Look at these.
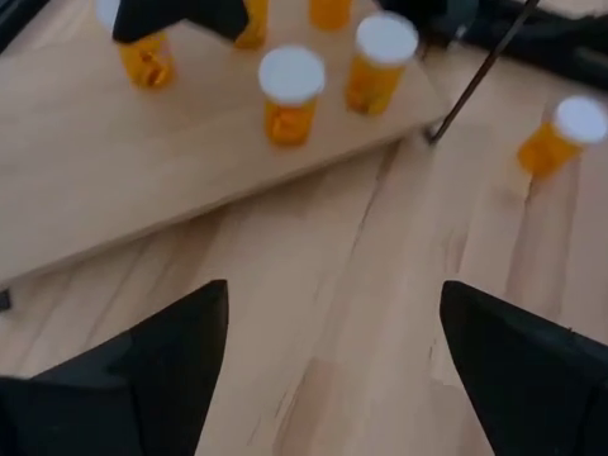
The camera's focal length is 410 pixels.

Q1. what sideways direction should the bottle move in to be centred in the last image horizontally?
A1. left

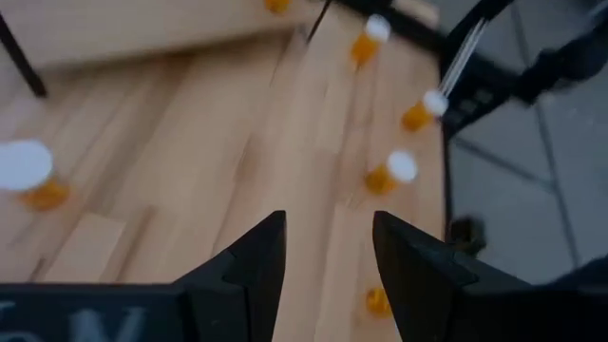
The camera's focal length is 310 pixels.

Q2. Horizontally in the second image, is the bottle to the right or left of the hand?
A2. left

